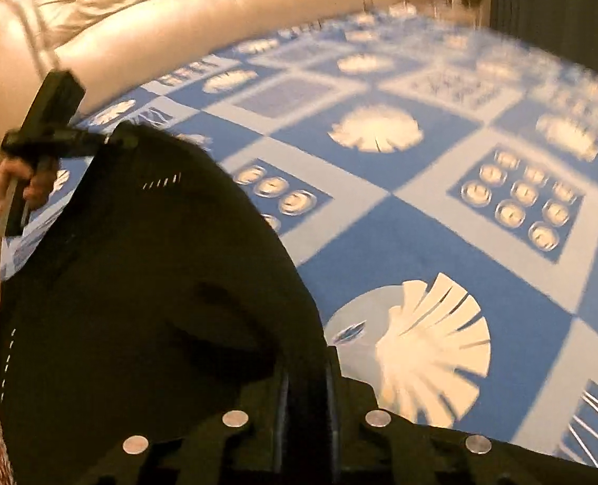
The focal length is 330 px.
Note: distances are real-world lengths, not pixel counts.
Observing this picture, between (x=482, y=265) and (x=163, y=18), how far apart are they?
1.08 m

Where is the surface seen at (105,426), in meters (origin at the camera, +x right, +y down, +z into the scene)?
(-0.145, 0.131, 0.178)

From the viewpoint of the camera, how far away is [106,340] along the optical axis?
225mm

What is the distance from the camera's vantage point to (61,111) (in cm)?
31.6

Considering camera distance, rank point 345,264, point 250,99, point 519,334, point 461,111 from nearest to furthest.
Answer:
point 519,334 < point 345,264 < point 461,111 < point 250,99

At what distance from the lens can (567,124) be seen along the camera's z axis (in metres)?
0.42

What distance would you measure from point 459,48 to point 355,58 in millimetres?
365

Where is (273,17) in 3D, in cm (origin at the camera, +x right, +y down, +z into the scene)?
(-10.0, -83.8, 98.1)

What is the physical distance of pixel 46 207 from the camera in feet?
1.61

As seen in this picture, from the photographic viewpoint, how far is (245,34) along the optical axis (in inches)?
37.97

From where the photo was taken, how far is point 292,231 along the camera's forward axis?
0.32m

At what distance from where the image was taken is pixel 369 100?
0.52 m

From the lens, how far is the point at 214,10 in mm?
861

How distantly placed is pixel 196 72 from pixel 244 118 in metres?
0.46

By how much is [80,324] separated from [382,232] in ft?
0.99

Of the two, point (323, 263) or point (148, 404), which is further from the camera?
point (323, 263)

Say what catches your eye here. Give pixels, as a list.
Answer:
- pants (139, 303)
- cream tufted headboard (182, 3)

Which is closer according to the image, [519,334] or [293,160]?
[519,334]
